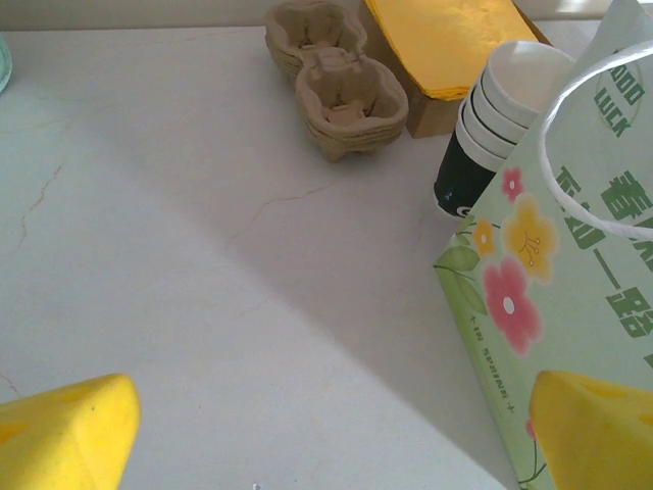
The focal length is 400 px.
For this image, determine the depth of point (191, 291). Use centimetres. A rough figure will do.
around 35 centimetres
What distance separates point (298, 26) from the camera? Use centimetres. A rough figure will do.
around 47 centimetres
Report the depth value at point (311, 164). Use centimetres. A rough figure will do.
around 44 centimetres
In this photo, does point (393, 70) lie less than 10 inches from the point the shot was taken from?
no
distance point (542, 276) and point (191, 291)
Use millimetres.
around 274 millimetres
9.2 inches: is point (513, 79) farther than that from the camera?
yes
